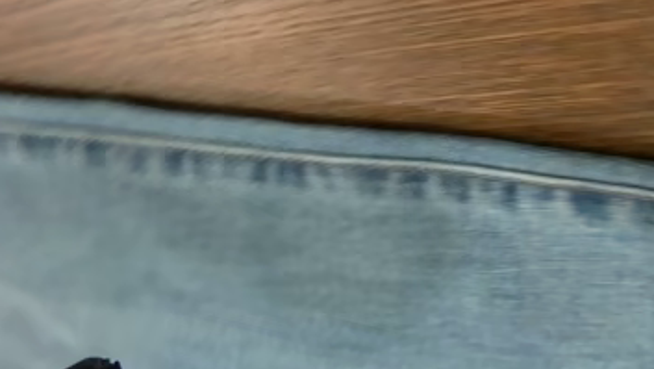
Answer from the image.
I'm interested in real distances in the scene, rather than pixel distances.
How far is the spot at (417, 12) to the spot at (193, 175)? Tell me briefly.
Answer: Around 89 mm, point to point.
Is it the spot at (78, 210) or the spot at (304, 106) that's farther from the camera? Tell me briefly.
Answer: Probably the spot at (78, 210).
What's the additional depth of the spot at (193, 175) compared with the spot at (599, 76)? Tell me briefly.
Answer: 57 mm more distance.
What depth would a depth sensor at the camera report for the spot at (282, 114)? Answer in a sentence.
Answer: That's 172 mm.
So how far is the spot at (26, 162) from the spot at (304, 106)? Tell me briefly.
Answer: 106 mm
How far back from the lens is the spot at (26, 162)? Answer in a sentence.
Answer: It's about 214 mm away.
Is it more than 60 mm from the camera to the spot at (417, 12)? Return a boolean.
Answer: True
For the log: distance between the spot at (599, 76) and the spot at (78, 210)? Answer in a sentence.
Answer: My estimate is 174 mm.
